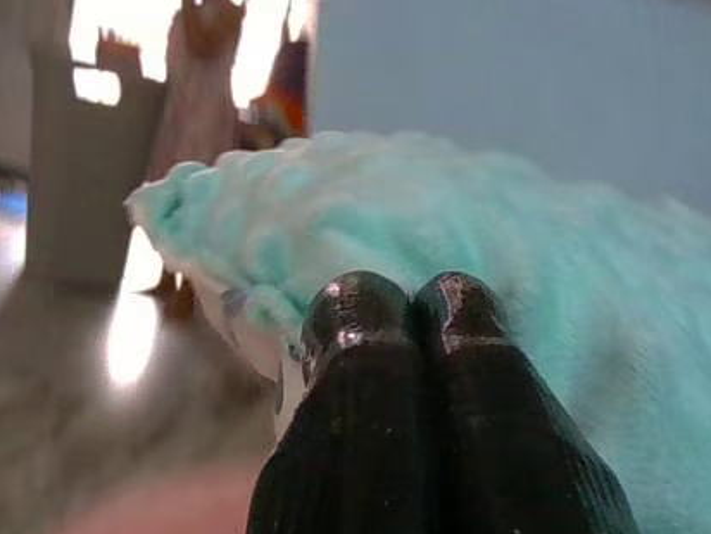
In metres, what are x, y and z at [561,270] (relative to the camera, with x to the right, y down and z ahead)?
(0.039, 0.001, 0.134)

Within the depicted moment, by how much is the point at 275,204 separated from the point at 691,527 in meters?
0.11

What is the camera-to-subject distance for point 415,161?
0.572 ft

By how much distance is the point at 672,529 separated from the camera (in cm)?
9.2

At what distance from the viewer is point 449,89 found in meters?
0.40

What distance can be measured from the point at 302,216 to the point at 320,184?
0.065 ft

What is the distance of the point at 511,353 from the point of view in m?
0.08

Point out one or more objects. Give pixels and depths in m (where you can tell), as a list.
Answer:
- distant person [213, 37]
- pillow [634, 334]: 0.123 m
- white bin [80, 159]

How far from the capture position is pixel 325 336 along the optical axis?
8.4 cm

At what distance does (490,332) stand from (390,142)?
128 millimetres

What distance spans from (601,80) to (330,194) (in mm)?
318

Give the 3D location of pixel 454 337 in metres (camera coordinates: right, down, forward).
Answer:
(0.012, 0.008, 0.082)

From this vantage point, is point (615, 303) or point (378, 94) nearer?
point (615, 303)

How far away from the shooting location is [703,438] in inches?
4.24

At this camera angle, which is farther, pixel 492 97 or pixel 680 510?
pixel 492 97

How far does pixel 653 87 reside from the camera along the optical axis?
1.365 feet

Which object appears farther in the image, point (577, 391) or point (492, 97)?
point (492, 97)

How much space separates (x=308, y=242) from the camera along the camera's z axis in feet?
0.44
